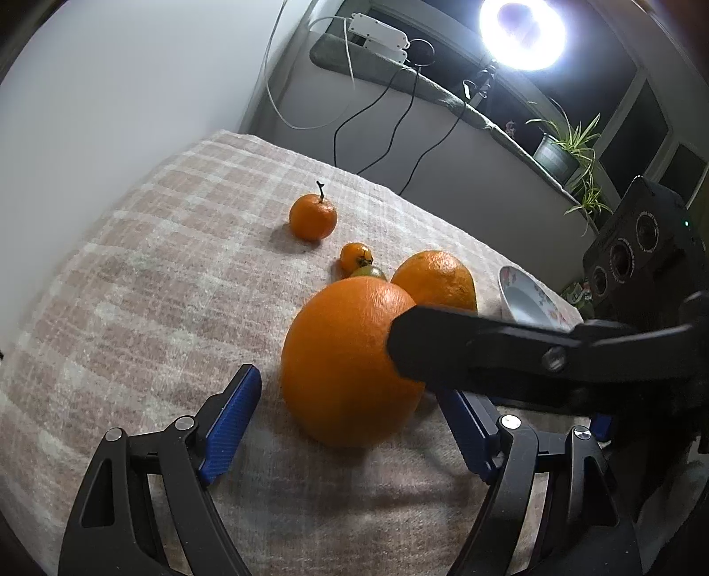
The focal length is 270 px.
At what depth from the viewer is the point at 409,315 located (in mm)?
67

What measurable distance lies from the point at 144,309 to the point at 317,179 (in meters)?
0.23

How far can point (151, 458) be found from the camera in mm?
53

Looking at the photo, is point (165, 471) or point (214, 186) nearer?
point (165, 471)

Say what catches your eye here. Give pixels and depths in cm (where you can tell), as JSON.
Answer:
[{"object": "stemmed mandarin", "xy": [312, 217], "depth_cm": 19.3}, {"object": "small orange fruit", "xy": [355, 257], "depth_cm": 19.3}, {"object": "bright lamp", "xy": [523, 33]}, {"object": "flowered bowl", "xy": [527, 301], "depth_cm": 30.2}, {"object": "potted plant", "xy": [563, 150], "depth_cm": 52.1}, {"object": "large orange", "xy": [346, 363], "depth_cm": 8.8}]

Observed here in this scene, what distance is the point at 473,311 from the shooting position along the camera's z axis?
0.15m

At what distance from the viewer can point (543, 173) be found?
1.770ft

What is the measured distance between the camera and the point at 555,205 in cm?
60.3

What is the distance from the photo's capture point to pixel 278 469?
0.314ft

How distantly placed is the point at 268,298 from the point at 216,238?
0.06 metres

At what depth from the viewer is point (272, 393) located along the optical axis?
0.12 meters

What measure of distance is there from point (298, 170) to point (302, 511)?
11.85 inches

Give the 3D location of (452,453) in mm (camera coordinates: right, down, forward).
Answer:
(61, 95, 135)

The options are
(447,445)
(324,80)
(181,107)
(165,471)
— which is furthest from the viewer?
(324,80)

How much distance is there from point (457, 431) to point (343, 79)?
0.59 metres

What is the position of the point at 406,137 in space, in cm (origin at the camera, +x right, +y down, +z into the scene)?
(12.3, -33.9, 51.0)

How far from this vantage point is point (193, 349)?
0.376 ft

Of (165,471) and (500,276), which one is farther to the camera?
(500,276)
